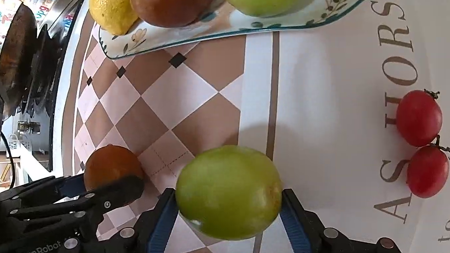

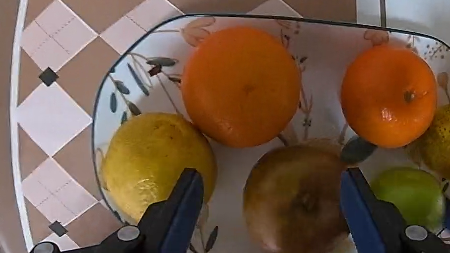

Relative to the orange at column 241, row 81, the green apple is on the right in the image.
